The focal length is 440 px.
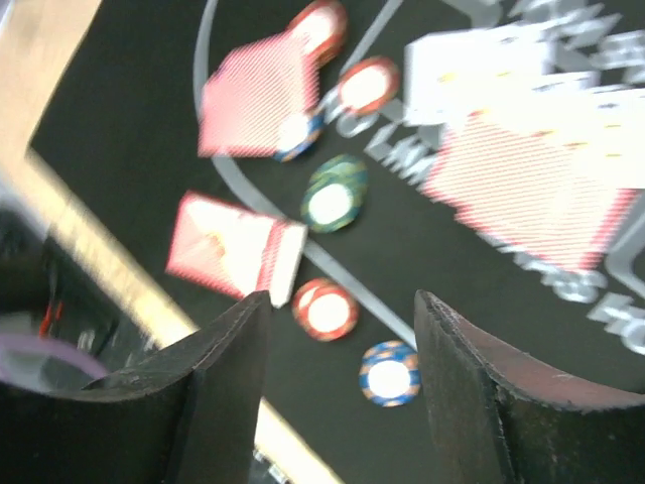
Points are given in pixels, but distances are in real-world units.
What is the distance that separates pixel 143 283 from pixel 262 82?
21.8 centimetres

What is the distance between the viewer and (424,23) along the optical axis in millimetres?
321

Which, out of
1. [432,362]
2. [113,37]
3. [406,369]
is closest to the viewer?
[432,362]

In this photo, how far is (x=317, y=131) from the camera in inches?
13.75

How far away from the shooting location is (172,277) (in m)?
0.410

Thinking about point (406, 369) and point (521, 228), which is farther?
point (406, 369)

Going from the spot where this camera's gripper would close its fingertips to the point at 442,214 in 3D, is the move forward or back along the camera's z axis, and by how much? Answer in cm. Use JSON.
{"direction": "forward", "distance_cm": 16.8}

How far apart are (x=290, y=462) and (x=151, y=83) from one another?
0.363 meters

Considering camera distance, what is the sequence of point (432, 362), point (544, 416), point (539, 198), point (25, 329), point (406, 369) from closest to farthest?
point (544, 416), point (432, 362), point (539, 198), point (406, 369), point (25, 329)

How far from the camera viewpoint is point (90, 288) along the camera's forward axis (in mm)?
448

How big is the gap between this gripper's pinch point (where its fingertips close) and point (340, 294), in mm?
184

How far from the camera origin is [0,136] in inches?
19.76

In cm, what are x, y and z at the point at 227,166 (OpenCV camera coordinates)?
(-8.2, -6.5, 38.7)

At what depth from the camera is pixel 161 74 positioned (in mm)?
414

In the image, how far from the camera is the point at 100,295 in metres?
0.444

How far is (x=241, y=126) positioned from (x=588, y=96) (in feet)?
0.853

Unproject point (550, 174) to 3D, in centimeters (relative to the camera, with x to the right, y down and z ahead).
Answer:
(15.4, -4.5, 28.7)

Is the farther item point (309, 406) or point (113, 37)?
point (113, 37)

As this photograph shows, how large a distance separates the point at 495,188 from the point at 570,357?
0.125m

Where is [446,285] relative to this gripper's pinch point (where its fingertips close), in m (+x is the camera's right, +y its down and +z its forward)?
(0.085, 0.004, 0.166)

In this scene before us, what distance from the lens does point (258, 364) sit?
0.419 ft

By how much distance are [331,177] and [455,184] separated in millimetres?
94

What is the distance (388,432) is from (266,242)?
174mm

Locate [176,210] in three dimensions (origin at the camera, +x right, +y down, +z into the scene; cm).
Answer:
(-13.3, -2.9, 40.7)

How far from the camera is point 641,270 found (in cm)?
26.6

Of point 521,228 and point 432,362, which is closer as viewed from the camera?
point 432,362

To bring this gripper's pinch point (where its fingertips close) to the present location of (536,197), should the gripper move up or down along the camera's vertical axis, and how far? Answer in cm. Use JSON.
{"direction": "up", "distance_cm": 5.9}
